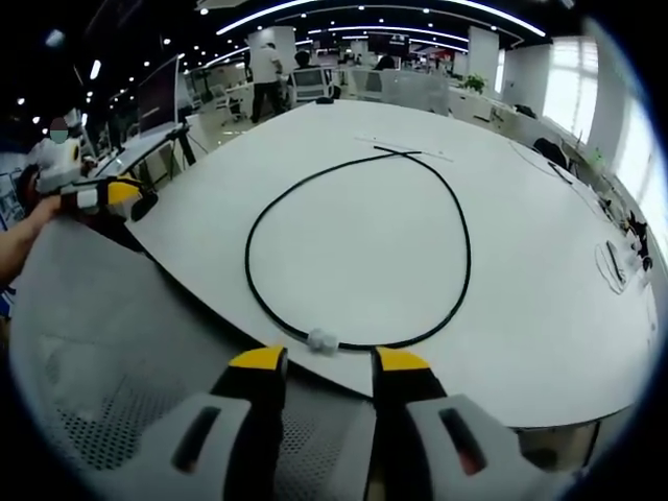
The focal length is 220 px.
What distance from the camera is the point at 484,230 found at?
319 millimetres

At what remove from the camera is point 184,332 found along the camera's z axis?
0.742 feet

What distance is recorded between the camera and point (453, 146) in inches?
22.02

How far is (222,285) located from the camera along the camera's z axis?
0.895ft

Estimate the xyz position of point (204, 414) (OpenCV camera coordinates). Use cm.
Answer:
(-4.3, 5.4, 4.9)

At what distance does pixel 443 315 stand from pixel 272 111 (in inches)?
179.72

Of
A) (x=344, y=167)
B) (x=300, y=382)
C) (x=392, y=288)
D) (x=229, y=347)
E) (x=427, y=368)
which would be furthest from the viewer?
(x=344, y=167)

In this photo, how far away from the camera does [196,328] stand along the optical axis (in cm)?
23.2

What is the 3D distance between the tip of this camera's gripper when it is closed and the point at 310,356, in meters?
0.102

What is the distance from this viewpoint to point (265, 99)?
10.740ft

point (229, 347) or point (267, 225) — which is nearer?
point (229, 347)

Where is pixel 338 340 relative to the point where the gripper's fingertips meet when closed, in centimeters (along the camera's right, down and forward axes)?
(0.2, 3.2, 9.8)

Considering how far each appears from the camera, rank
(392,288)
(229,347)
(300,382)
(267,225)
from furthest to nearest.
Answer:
(267,225)
(392,288)
(229,347)
(300,382)

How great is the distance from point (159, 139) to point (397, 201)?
66.6 centimetres

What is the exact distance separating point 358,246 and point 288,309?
129 millimetres

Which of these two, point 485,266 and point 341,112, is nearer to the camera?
point 485,266

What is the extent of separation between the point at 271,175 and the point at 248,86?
4.374m

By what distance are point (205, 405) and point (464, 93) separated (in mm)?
3424

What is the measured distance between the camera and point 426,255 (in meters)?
0.291

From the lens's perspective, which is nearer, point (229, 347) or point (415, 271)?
point (229, 347)

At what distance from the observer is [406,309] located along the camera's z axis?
24.1 centimetres

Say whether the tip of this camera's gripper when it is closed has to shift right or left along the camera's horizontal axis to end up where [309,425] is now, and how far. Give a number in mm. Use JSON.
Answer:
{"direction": "left", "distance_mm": 27}

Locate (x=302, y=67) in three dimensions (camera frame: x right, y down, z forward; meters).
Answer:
(-0.408, -2.436, 2.106)

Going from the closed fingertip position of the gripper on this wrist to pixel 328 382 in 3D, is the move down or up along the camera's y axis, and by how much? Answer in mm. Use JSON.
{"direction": "down", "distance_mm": 68}

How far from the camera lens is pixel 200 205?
0.406 metres

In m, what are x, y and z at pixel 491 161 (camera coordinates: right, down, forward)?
(0.490, -0.286, 0.512)

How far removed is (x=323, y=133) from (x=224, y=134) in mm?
3694
